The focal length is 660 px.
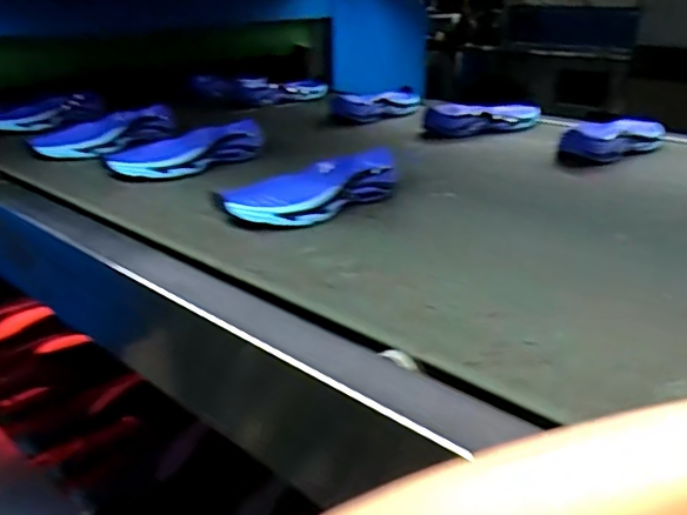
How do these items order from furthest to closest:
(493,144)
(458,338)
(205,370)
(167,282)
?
(205,370), (493,144), (167,282), (458,338)

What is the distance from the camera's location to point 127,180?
29.15 inches

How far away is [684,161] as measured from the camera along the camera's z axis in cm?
77.9

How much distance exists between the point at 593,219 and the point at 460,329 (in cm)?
26.5

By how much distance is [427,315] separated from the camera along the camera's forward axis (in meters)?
0.449

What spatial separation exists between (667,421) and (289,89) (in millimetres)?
1002

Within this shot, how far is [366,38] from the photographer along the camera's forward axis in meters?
1.337

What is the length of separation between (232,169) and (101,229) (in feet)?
0.711

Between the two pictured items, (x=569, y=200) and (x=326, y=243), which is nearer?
(x=326, y=243)

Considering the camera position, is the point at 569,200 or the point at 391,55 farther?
the point at 391,55

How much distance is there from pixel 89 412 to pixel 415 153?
63.0 cm

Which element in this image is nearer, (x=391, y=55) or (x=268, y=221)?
(x=268, y=221)

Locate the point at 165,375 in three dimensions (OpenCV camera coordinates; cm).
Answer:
(-30.0, 19.9, 112.7)

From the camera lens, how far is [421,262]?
0.529m

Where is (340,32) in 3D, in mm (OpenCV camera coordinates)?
(-6, -445, 1312)

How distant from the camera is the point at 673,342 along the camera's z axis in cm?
41.6

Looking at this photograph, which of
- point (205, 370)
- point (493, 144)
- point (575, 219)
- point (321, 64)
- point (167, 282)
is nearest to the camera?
point (167, 282)

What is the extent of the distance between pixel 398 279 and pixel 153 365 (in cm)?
74.5

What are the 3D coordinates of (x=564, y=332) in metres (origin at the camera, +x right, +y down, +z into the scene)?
(0.144, 0.049, 0.430)

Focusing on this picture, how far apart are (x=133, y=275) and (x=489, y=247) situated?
0.305 m

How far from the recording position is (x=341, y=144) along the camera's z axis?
92.8cm

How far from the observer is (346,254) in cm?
55.7

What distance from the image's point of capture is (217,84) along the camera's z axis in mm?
1208
